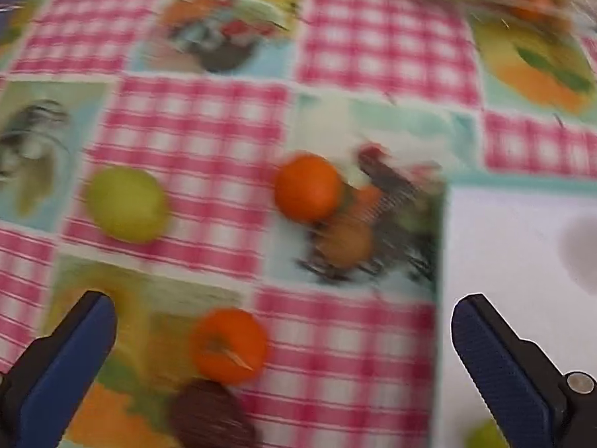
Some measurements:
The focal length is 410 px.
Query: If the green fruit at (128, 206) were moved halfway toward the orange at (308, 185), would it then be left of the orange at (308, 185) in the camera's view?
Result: Yes
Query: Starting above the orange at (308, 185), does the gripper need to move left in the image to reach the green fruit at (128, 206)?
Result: Yes
